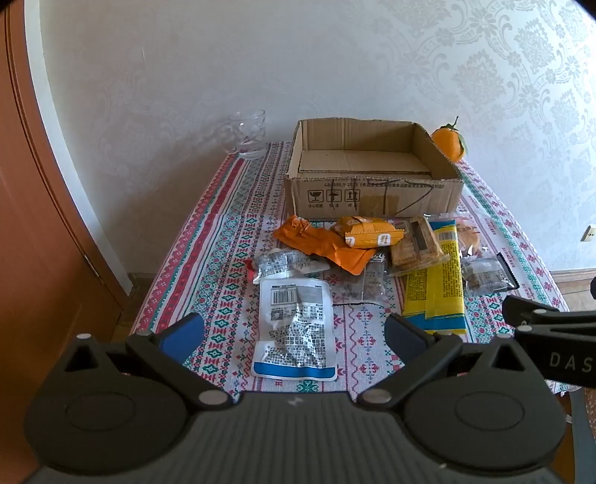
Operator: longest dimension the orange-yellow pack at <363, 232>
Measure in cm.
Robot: 8.3
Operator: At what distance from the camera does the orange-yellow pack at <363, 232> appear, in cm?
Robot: 30.2
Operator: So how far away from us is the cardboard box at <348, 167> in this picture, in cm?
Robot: 47.9
